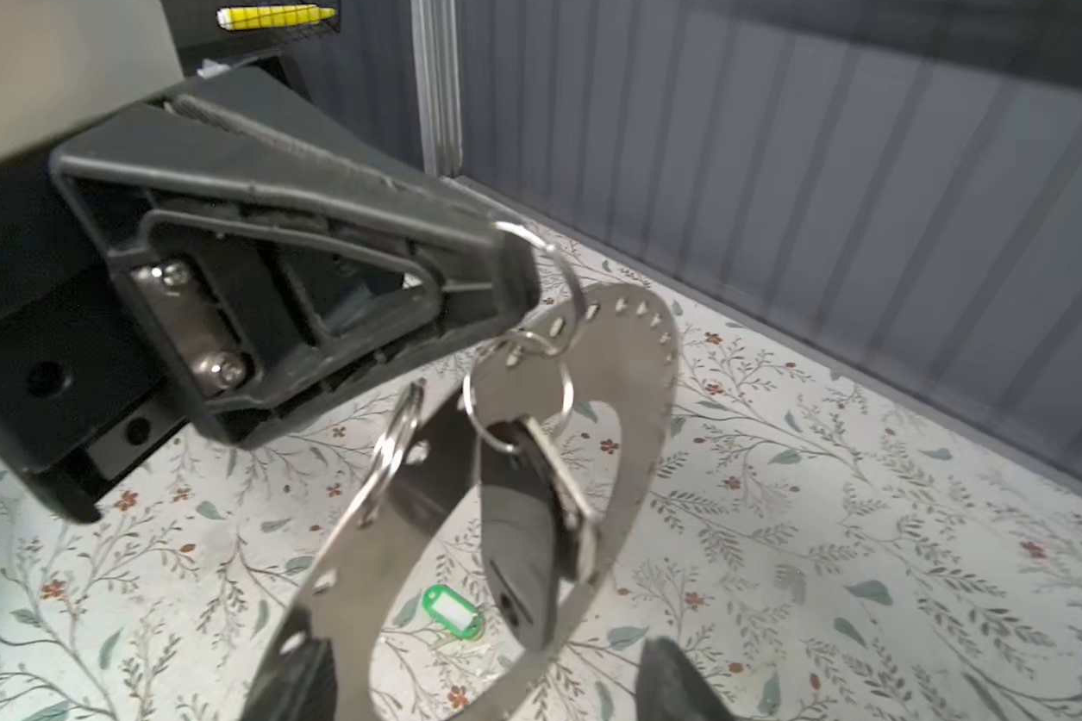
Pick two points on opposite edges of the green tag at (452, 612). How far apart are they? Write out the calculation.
True size ≈ 5.1 cm
Edge pixels: (424, 592), (482, 633)
Apparent size = √((482 - 424)² + (633 - 592)²) = 71 px
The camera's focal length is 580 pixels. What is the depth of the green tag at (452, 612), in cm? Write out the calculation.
Depth = focal length · true size / apparent size = 580 · 5.1 / 71 = 41.7 cm
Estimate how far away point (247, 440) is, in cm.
12.5
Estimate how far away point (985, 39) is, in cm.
43.6
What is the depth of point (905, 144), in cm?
50.3
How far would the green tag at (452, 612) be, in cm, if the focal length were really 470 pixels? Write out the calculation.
Depth = focal length · true size / apparent size = 470 · 5.1 / 71 = 33.8 cm
